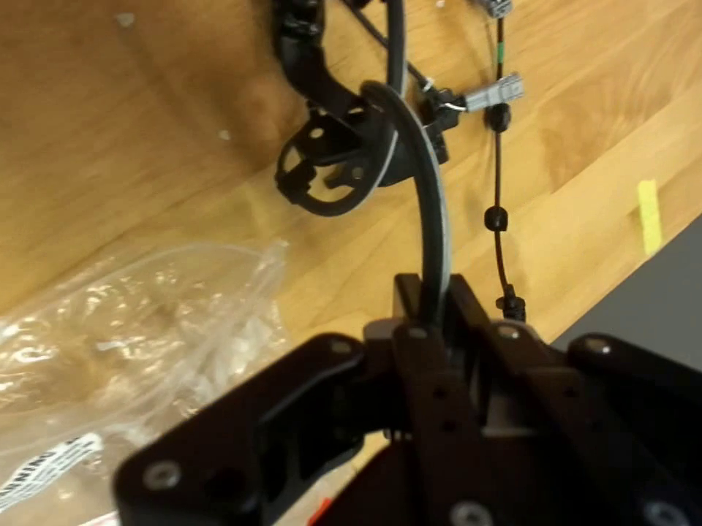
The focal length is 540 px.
Along the camera's optical axis, how much farther is point column 442, row 134 than point column 162, row 449?
Point column 442, row 134 sits deeper in the scene than point column 162, row 449, by 28.8 centimetres.
From where this photo was taken, how far away is point column 409, row 78?
Point column 409, row 78 is at a depth of 35.1 centimetres.
I'm wondering how far point column 141, row 221 is from point column 409, row 78.
The distance of point column 409, row 78 from point column 141, row 221 is about 19.0 centimetres.
i need the depth for point column 646, row 118
Point column 646, row 118 has a depth from the camera of 48.6 centimetres.
Straight-line distance, point column 321, row 185 to point column 646, row 118?
Point column 646, row 118 lies at a distance from point column 321, row 185 of about 32.7 centimetres.
